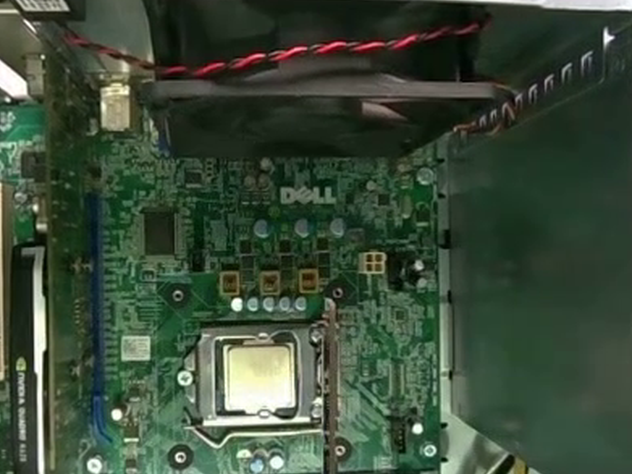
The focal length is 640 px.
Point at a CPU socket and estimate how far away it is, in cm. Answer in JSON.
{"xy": [256, 372], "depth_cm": 29.7}
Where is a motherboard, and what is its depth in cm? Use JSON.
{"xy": [123, 332], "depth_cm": 29.7}
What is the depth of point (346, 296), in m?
0.307
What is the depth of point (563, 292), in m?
0.211
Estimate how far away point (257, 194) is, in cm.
30.3
